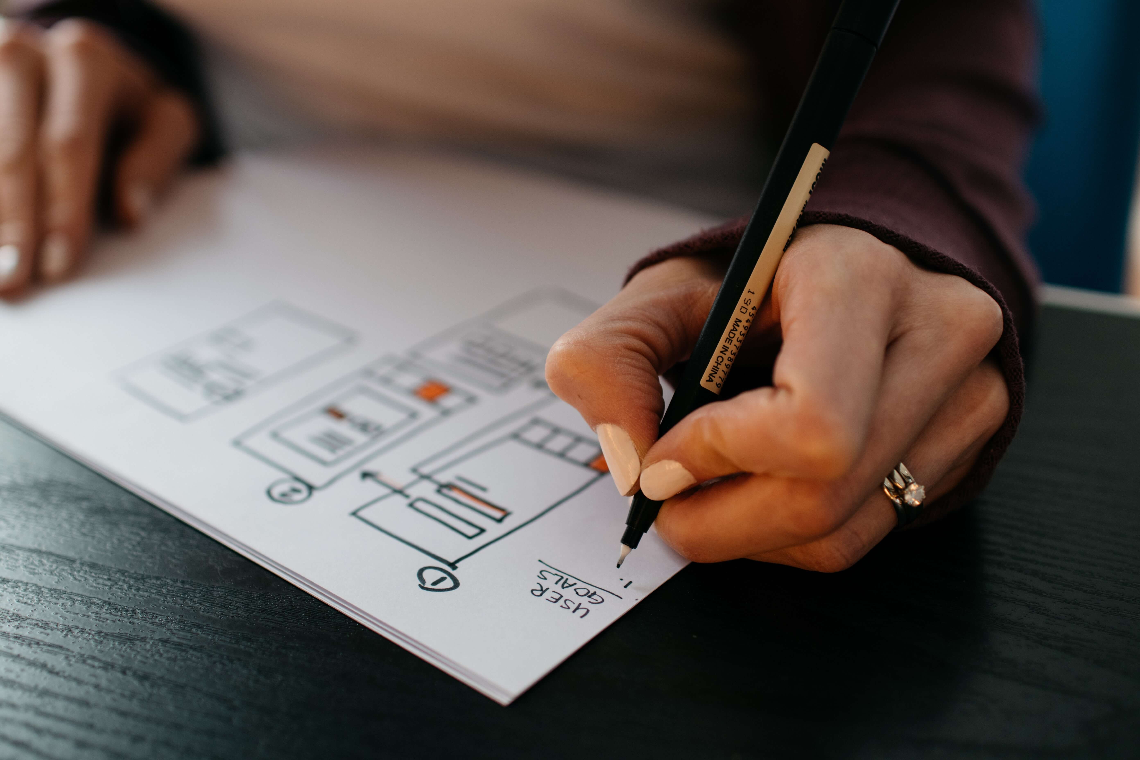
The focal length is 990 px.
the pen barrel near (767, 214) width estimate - 0.8 cm
